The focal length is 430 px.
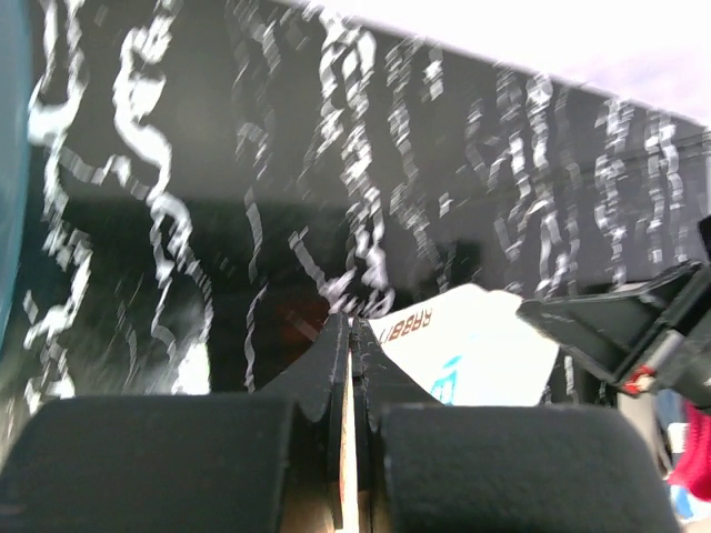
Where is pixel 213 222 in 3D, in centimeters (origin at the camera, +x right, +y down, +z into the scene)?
(-8.5, -2.8, 25.7)

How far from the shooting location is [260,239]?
0.271 metres

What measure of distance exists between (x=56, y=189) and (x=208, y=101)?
0.096 metres

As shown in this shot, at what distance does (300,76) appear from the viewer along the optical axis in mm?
287

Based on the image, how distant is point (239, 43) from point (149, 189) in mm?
108

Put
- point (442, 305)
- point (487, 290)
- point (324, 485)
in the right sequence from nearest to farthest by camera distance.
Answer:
point (324, 485) < point (442, 305) < point (487, 290)

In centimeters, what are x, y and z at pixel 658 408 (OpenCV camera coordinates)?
(28.9, 13.2, 41.1)

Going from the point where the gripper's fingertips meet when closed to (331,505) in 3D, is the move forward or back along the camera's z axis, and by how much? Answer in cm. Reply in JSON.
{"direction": "back", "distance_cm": 7.6}

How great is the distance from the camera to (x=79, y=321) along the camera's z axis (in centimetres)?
22.1

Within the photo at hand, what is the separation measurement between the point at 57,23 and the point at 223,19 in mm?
88

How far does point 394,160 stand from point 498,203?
114mm

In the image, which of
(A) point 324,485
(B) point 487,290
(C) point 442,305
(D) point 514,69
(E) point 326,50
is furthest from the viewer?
(D) point 514,69

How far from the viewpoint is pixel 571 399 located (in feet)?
1.418

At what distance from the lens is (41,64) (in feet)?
0.704

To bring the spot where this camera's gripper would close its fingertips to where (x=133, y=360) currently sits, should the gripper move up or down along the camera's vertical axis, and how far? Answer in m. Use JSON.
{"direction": "down", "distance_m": 0.029}

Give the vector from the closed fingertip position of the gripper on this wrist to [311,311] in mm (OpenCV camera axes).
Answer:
(-28, 8, 139)

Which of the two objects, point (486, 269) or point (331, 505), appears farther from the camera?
point (486, 269)

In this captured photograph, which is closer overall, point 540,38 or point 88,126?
point 88,126

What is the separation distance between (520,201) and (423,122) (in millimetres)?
125

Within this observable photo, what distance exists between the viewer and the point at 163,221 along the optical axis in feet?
0.796

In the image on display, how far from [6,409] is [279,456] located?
0.783ft

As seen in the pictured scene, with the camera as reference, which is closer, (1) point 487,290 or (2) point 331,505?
(2) point 331,505

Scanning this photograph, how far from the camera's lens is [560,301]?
31.6cm

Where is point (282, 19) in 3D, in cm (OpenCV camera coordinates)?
(-4.9, -16.4, 28.1)

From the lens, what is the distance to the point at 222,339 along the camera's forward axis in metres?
0.258

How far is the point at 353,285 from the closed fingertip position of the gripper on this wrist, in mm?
156

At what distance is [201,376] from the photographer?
251mm
